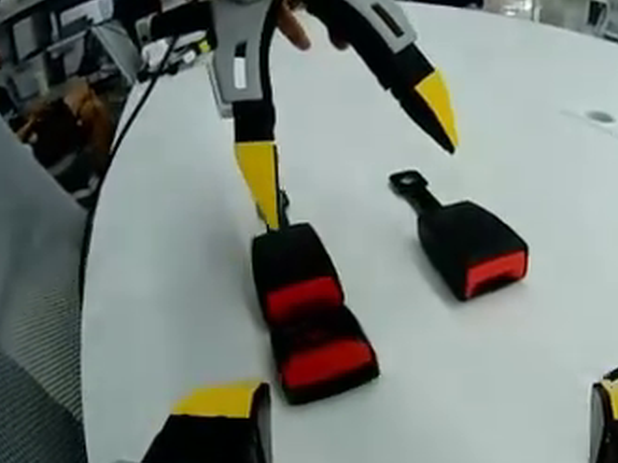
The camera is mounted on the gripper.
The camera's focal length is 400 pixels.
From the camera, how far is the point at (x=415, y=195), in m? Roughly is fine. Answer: Around 0.32m
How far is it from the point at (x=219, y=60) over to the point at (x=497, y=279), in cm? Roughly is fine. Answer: Around 21cm
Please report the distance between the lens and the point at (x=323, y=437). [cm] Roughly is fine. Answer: Around 18cm
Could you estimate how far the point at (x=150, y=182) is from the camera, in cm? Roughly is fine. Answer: Around 44cm
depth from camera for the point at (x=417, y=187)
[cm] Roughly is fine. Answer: Around 32cm
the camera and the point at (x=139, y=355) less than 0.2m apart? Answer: No
